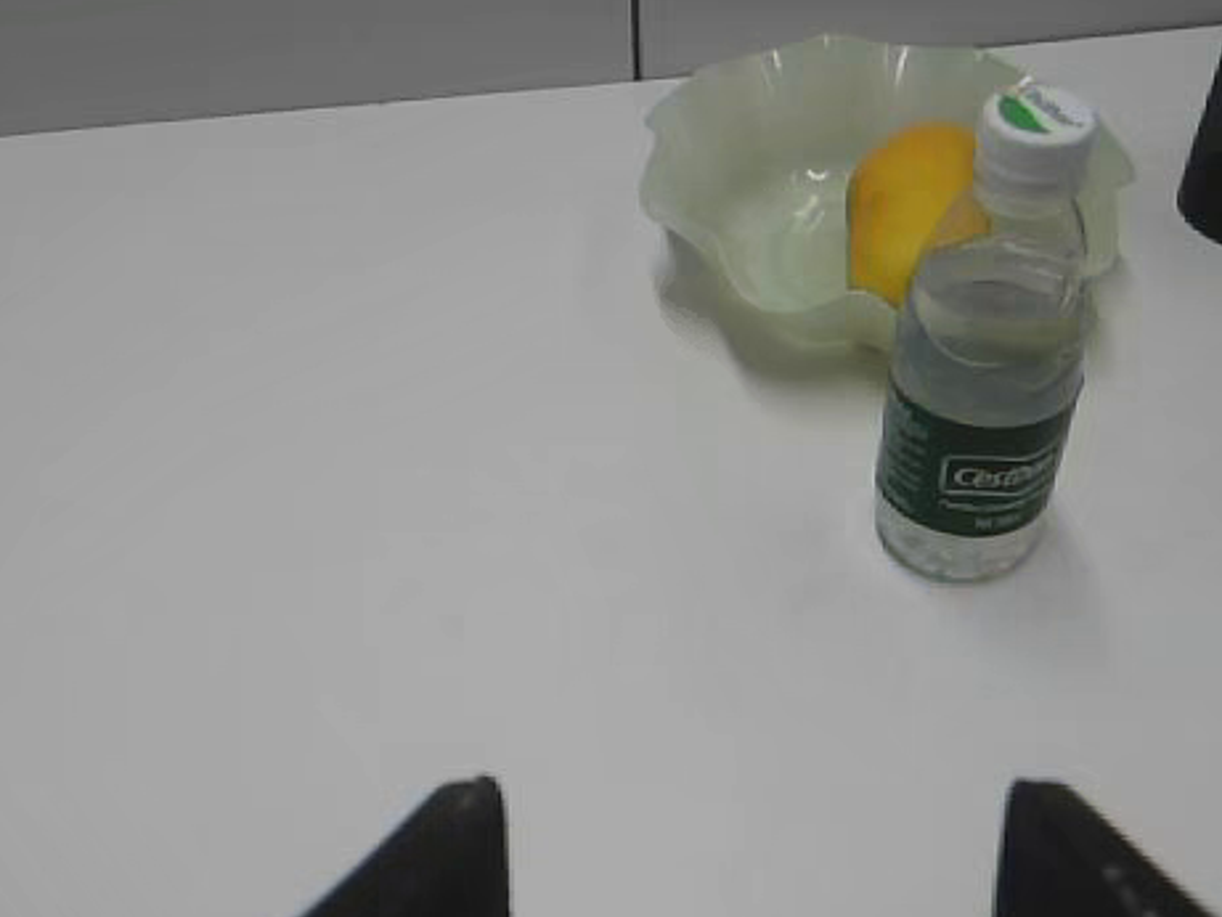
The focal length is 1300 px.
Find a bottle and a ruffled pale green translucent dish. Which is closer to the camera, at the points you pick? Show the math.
Bottle: at (987, 372), depth ≈ 39.2 cm
Ruffled pale green translucent dish: at (762, 136), depth ≈ 61.5 cm
Depths: 39.2 < 61.5
Closer to the camera: bottle
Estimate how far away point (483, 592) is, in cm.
45.3
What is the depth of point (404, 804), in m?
0.396
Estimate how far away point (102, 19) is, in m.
0.625
